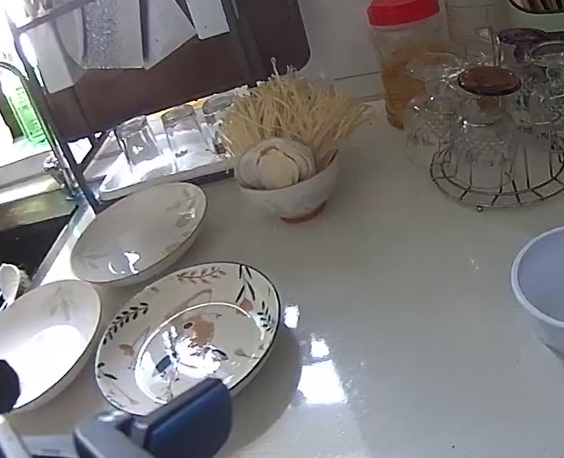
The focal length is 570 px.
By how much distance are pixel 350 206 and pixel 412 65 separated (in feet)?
0.551

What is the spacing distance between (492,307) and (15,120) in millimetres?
1018

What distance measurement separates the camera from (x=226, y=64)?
0.733 meters

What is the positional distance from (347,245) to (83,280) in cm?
30.4

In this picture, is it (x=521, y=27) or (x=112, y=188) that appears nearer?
(x=521, y=27)

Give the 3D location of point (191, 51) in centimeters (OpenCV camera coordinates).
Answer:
(-12.7, -23.3, 72.5)

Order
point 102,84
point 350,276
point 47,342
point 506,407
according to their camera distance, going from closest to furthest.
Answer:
1. point 506,407
2. point 350,276
3. point 47,342
4. point 102,84

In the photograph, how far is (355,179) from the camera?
0.659 m

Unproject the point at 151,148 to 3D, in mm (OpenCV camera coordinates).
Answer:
(-197, -117, 825)

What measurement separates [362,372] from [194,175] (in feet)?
1.343

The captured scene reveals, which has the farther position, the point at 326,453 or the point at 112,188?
the point at 112,188

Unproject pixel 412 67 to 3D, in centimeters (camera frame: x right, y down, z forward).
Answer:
(12.6, -16.2, 53.9)

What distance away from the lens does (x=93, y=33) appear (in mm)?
653

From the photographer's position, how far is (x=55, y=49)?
663 mm

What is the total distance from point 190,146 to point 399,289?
42.1 cm

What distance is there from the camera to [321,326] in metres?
0.486

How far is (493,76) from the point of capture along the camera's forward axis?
481 mm

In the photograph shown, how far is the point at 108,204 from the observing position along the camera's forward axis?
2.602ft

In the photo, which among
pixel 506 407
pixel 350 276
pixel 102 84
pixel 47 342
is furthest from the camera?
pixel 102 84

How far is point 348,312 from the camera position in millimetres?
491

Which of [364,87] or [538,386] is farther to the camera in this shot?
[364,87]

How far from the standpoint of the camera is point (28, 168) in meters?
1.007

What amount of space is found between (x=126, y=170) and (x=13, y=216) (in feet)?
0.835
